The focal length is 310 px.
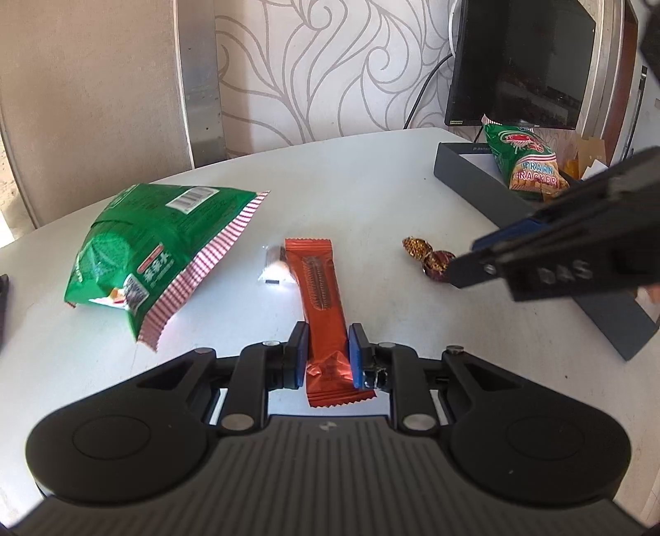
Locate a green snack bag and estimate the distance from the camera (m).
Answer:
[157,243], 0.136 m

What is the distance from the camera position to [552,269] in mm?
85

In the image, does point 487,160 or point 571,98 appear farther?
point 571,98

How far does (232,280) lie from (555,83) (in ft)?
3.633

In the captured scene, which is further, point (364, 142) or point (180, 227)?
point (364, 142)

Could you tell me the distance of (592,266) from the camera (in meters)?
0.069

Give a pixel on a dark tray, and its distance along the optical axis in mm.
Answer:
[466,175], 295 mm

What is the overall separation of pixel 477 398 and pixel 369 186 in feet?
0.913

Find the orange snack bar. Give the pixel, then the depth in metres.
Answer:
(320, 289), 0.181 metres

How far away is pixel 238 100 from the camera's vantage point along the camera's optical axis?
1.436 feet

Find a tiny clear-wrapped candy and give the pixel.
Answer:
(274,266)

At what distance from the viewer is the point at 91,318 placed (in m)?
0.172

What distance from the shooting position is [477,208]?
29.3 cm

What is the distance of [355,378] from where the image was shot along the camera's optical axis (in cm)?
11.8

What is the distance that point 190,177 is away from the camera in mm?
332

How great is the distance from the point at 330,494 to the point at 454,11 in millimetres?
735

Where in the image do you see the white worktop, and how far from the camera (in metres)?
(351, 198), 0.298 metres

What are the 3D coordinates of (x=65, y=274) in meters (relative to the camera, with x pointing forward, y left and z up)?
(0.203, 0.239, -0.014)

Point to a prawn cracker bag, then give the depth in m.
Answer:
(526, 165), 0.280 m

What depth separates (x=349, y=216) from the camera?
0.897 ft

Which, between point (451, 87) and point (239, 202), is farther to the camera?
point (451, 87)

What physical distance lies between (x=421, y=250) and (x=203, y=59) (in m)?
0.362

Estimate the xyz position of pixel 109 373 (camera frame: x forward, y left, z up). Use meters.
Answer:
(0.143, 0.134, -0.070)
